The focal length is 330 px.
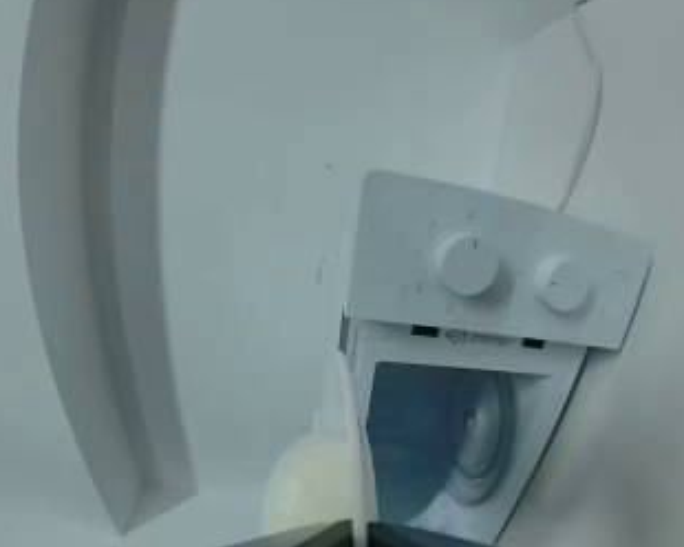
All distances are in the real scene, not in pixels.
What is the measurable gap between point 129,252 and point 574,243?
2.181 ft

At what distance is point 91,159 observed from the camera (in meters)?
0.542

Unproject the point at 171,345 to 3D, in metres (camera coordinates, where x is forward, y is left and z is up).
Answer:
(0.618, 0.341, -0.128)

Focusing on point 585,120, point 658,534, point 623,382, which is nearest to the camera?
point 658,534

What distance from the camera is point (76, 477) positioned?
1.644 feet

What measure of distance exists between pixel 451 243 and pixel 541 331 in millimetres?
111

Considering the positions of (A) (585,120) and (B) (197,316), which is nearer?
(A) (585,120)

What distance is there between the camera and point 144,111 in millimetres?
531

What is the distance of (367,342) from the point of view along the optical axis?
26.1 centimetres

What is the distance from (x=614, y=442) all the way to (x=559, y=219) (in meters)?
0.213

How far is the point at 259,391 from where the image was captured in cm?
64.3

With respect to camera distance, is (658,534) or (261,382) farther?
(261,382)

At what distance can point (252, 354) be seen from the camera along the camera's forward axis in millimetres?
626

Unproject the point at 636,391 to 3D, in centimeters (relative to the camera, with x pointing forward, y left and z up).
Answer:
(21.5, -25.9, -8.8)

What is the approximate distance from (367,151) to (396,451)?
0.529 meters

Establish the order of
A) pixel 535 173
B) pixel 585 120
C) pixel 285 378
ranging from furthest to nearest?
pixel 285 378, pixel 535 173, pixel 585 120

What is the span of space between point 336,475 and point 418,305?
0.446ft

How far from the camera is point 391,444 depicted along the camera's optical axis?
560 millimetres

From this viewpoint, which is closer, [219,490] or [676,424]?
[676,424]

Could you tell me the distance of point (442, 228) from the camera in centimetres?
21.0

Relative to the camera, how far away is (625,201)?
0.271m

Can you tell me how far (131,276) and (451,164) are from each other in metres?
0.602

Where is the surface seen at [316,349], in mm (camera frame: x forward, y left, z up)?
(627, 50, -144)
